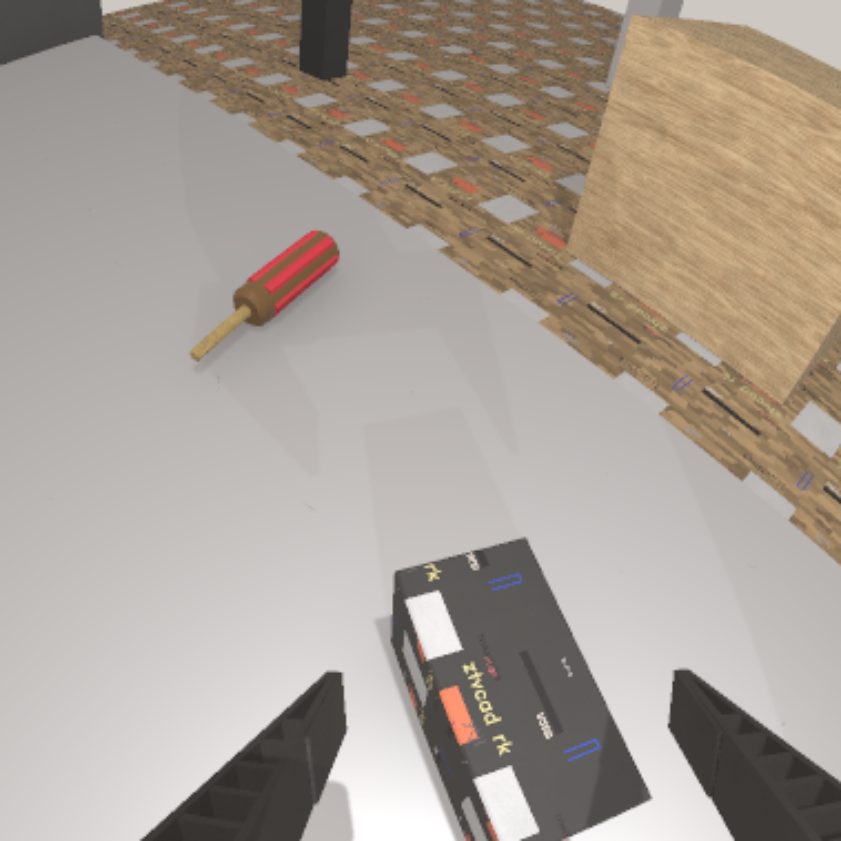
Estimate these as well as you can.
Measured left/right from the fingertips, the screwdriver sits 112 millimeters to the left.
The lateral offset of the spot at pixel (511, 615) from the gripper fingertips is 2 millimeters to the right.
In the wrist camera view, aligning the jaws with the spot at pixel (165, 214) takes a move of 224 millimeters to the left and 203 millimeters up.
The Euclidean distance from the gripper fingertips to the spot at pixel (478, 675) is 28 millimeters.
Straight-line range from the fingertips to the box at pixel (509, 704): 25 millimeters.
